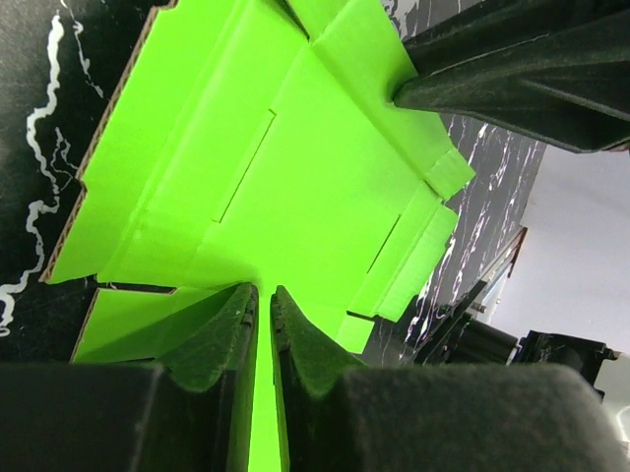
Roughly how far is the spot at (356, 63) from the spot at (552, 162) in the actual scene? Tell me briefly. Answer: Somewhere around 60.6 cm.
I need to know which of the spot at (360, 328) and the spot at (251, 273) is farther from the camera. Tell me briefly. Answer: That would be the spot at (360, 328).
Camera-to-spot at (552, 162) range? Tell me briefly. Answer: I'd say 64.3 cm.
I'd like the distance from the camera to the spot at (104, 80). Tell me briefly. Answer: That's 8.4 cm.
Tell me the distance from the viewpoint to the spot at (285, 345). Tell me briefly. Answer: It's 8.9 cm away.
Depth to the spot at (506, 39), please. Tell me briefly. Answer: 13.9 cm.
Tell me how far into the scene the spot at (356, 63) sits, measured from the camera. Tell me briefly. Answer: Close to 13.4 cm.
